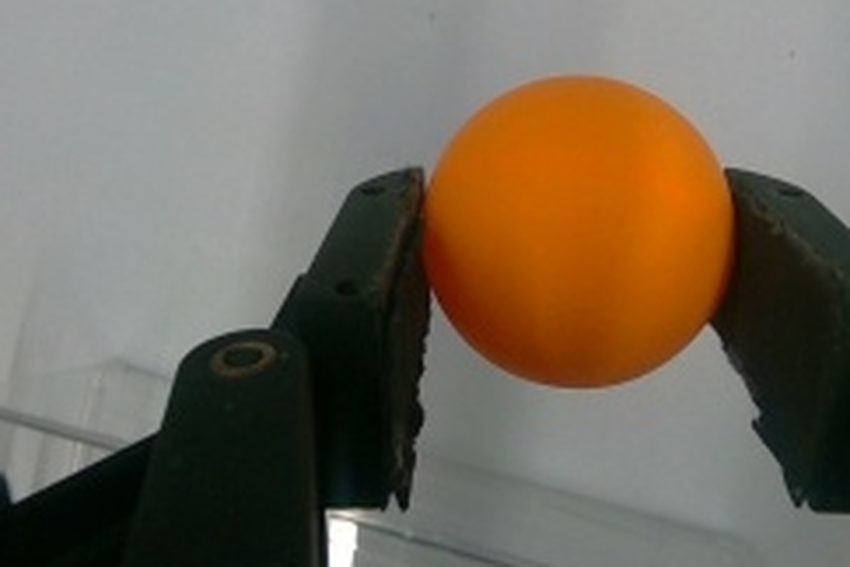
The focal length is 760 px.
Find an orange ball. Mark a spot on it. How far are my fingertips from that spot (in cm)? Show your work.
Where the fingertips would meet: pixel (571, 232), depth: about 11.4 cm
Orange ball: pixel (575, 201), depth: about 7.6 cm
Ahead = object depth - fingertip depth = 7.6 - 11.4 = -3.8 cm
Right of the fingertips: about -0.3 cm
Down from the fingertips: about -0.6 cm
Distance = sqrt(ahead^2 + right^2 + down^2) = sqrt((-3.8)^2 + (-0.3)^2 + (-0.6)^2) = 3.9 cm
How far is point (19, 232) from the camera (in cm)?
31.7
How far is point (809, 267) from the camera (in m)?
0.071
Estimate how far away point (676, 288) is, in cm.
7.8
